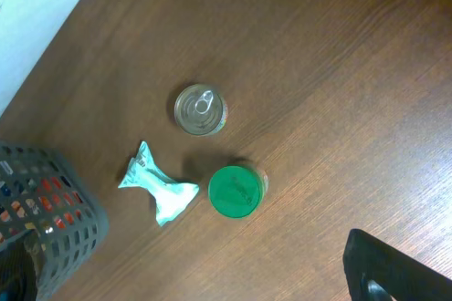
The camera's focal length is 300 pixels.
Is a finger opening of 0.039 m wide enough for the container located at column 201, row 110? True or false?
false
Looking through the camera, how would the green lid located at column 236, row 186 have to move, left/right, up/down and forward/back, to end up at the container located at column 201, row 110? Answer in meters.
left: 0.041 m, then up: 0.099 m, then forward: 0.069 m
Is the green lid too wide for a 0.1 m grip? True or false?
false
